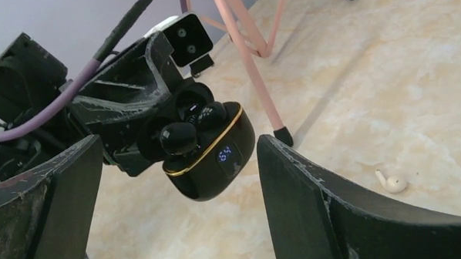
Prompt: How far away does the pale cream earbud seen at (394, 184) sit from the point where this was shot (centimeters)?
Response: approximately 30.5 cm

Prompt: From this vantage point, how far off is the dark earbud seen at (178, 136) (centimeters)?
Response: approximately 15.6 cm

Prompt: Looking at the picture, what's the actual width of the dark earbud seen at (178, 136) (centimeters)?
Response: approximately 1.7 cm

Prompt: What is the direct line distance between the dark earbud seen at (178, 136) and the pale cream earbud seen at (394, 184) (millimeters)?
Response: approximately 253 mm

